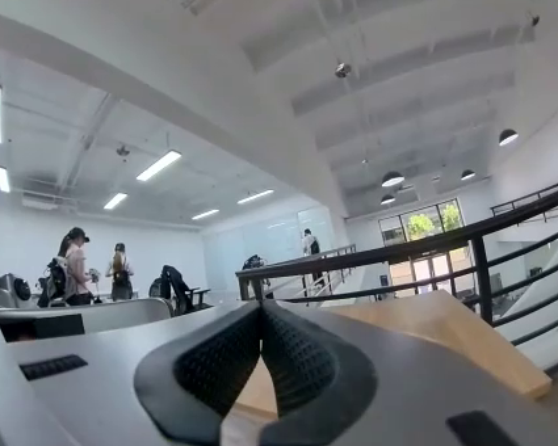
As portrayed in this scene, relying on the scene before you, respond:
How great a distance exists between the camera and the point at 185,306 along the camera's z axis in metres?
2.747

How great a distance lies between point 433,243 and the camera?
0.968 m

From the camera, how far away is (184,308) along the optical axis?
273.1cm

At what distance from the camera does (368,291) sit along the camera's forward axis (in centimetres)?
121.9

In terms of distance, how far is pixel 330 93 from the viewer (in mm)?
3268

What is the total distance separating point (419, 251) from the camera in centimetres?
100.5
